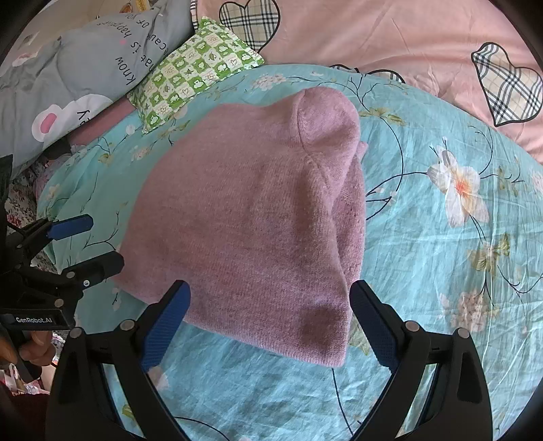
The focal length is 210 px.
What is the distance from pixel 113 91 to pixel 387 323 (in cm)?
63.9

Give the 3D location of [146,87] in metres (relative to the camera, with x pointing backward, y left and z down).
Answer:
(-0.401, 0.335, -0.379)

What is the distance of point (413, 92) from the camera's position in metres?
0.250

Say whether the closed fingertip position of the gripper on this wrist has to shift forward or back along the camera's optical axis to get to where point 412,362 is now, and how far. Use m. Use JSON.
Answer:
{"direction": "back", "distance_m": 0.082}

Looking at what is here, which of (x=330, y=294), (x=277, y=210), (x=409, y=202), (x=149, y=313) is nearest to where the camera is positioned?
(x=149, y=313)

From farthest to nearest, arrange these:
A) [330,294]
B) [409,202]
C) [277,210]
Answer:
1. [409,202]
2. [277,210]
3. [330,294]

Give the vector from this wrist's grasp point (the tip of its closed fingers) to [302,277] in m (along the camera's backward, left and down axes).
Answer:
(-0.001, -0.020, -0.003)

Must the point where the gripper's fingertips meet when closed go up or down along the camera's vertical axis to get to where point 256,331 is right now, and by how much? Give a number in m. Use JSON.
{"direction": "down", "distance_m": 0.031}

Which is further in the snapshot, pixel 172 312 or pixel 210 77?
pixel 210 77

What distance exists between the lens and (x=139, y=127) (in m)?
0.448

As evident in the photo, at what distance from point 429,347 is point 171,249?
17.7 centimetres

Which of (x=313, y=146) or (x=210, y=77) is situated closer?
(x=313, y=146)

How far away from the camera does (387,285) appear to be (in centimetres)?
15.6

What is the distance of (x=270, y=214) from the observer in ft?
0.487

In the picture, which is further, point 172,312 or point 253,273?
point 253,273

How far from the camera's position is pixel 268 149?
193mm

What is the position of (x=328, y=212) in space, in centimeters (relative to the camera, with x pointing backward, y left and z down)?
(-14.1, -4.0, -1.0)

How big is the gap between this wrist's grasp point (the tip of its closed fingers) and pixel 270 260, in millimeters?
16

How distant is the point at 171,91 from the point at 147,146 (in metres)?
0.167

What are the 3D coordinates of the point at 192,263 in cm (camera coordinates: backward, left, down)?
(-14.8, 5.8, 2.8)

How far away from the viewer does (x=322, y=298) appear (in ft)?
0.405

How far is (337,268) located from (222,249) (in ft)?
0.268

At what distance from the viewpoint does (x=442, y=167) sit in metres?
0.191

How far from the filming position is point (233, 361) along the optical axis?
0.471ft

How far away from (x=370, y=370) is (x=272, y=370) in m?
0.080

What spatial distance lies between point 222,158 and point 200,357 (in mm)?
186

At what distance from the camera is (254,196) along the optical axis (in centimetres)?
15.7
